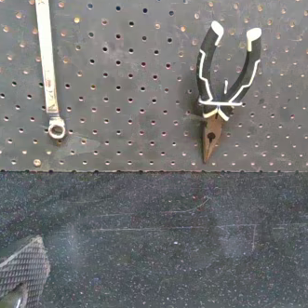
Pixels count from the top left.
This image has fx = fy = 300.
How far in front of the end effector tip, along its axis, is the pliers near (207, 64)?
22.5 centimeters
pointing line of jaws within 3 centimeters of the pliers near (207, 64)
Yes
